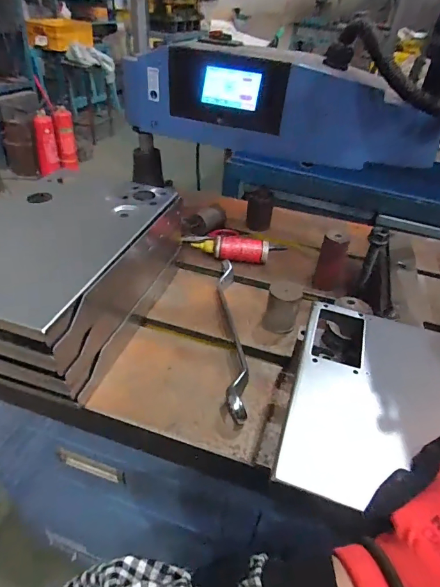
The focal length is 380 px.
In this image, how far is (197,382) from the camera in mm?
471

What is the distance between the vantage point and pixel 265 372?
19.11 inches

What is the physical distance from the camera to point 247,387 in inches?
18.39

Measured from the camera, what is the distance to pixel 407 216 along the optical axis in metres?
1.223

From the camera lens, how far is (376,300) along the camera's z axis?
52.2 cm

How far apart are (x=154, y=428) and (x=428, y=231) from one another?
1.123 m

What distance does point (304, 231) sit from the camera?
0.797m

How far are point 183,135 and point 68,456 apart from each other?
564 mm

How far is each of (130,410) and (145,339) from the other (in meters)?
0.104

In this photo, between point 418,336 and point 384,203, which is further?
point 384,203

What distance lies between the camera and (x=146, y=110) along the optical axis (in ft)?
2.225

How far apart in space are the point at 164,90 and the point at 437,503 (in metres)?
0.668

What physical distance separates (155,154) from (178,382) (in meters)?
0.526

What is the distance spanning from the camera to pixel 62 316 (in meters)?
0.367

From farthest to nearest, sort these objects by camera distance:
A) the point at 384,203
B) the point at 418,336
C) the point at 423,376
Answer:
the point at 384,203 > the point at 418,336 > the point at 423,376

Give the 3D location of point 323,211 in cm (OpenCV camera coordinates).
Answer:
(36.9, -29.0, 135.7)

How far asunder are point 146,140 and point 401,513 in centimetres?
75.3

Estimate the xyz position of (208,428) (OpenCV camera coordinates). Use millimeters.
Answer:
(-13, 151, 427)

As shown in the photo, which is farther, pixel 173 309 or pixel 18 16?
pixel 18 16

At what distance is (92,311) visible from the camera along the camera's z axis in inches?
19.84

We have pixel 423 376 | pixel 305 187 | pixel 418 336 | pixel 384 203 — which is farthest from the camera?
pixel 305 187

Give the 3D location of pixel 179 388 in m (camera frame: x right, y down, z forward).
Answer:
(-0.049, 0.116, 0.465)

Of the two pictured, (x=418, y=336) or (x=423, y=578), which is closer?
(x=423, y=578)
